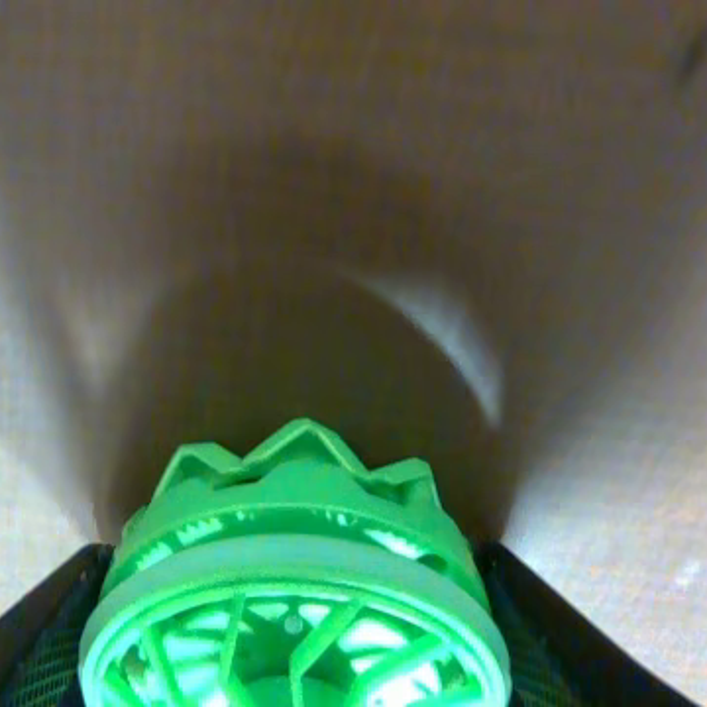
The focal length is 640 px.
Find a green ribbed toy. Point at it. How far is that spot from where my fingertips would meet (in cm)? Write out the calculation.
Where the fingertips would meet: at (275, 580), depth ≈ 9.5 cm
Green ribbed toy: at (297, 596), depth ≈ 6.4 cm
Ahead = object depth - fingertip depth = 6.4 - 9.5 = -3.1 cm
Right of the fingertips ≈ 0.3 cm
Down from the fingertips ≈ -0.9 cm
Total distance = √(ahead² + right² + down²) = √((-3.1)² + 0.3² + (-0.9)²) = 3.2 cm
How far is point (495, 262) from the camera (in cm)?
6.9
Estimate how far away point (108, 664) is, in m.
0.071
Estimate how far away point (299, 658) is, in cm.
6.7
